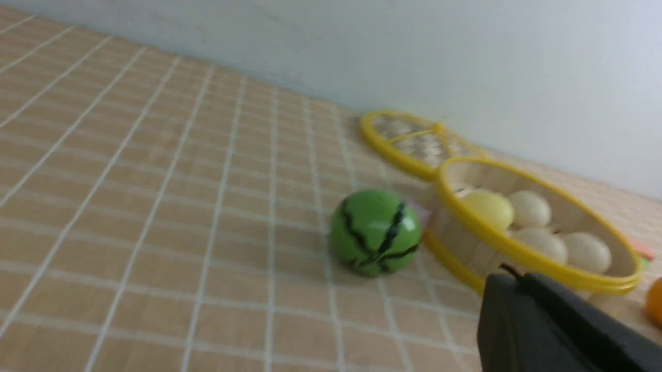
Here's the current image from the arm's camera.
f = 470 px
To fit around the green watermelon ball seen at (375, 232), the fingers should spread 8 cm.
The photo places the green watermelon ball seen at (375, 232) at a depth of 36 cm.
